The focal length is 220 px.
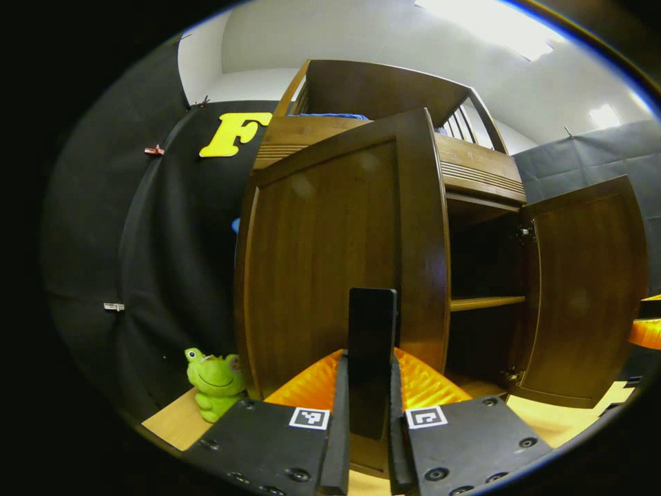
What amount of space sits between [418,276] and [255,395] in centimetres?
32.3

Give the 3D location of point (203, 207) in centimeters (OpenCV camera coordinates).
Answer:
(-49.8, -17.4, 74.2)

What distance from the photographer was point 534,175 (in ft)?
2.63

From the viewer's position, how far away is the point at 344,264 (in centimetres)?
18.5

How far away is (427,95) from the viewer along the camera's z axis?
577 mm

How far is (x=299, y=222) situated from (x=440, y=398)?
0.21 metres

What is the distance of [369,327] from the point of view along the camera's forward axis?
11.9 cm

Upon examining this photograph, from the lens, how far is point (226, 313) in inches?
28.36

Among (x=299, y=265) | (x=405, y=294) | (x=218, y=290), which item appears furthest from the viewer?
(x=218, y=290)

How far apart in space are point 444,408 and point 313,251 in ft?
0.59

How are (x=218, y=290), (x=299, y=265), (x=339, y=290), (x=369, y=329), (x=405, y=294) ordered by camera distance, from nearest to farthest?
(x=369, y=329) < (x=405, y=294) < (x=339, y=290) < (x=299, y=265) < (x=218, y=290)

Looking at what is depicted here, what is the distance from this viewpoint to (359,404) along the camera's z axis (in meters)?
0.11

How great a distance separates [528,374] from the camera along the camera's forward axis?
0.808 ft

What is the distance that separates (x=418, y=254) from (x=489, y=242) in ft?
1.55

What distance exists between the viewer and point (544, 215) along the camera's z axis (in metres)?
0.28

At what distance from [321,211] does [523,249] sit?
1.435 feet

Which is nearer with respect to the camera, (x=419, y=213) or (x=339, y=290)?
(x=419, y=213)

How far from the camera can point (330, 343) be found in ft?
0.59

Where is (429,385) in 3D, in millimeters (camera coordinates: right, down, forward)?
(46, 78, 81)

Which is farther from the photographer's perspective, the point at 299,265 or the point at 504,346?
the point at 504,346

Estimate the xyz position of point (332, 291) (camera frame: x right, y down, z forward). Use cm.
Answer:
(0.1, 4.3, 18.8)

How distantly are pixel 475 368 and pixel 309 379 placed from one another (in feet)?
2.04
